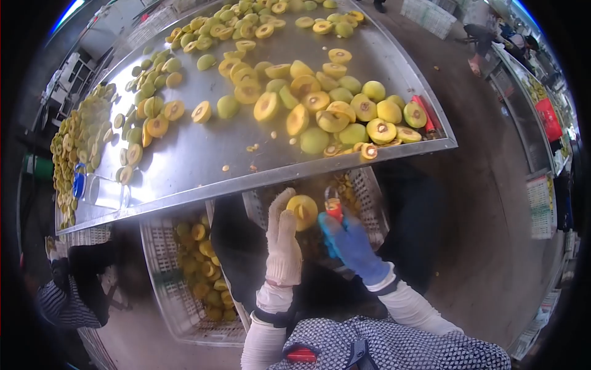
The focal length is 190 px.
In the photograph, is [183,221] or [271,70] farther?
[183,221]

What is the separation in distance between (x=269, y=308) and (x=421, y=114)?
531mm

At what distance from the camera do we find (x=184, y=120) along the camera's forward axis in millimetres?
444

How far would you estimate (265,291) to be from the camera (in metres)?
0.297

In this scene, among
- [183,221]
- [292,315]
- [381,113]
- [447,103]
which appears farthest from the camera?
[447,103]

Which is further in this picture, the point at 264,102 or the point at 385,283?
the point at 264,102

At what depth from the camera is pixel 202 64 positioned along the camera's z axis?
0.472 meters

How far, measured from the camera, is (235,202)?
0.483 m

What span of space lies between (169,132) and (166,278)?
55.3 cm

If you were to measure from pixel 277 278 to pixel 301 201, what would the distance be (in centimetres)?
14.1

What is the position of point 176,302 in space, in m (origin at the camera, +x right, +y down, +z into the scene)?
(-0.481, 0.446, 0.533)

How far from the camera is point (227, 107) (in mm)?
410

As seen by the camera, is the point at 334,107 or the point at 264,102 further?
the point at 264,102

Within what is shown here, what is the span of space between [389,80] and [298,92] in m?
0.294

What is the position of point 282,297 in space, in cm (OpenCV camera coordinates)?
(-2.7, 19.2, 29.9)

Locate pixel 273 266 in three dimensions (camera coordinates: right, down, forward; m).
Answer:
(-0.040, 0.129, 0.301)

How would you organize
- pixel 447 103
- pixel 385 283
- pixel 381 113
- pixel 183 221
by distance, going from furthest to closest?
1. pixel 447 103
2. pixel 183 221
3. pixel 381 113
4. pixel 385 283

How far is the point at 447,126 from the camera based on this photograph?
1.079ft

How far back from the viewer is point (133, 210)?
1.149 ft

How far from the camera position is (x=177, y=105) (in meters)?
0.424

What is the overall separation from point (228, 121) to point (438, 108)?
530 mm

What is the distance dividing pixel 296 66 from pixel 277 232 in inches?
14.70

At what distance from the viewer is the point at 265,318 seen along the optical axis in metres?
0.283
